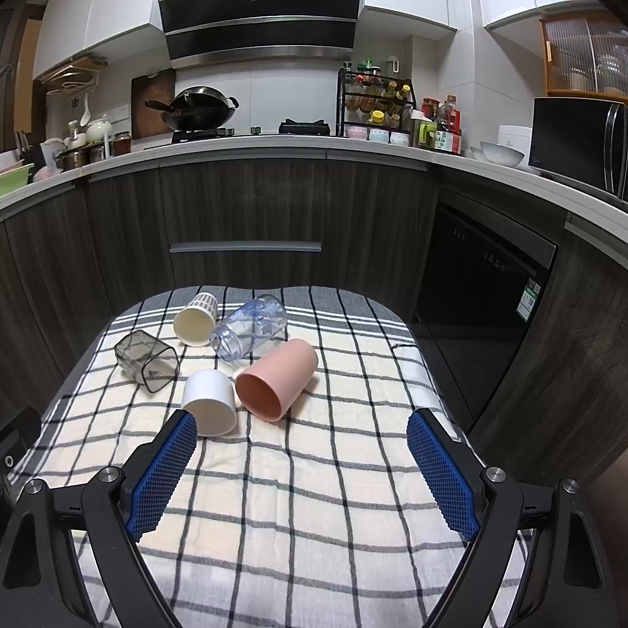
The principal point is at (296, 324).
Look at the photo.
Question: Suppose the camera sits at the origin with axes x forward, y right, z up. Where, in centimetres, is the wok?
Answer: (89.0, -40.0, 89.7)

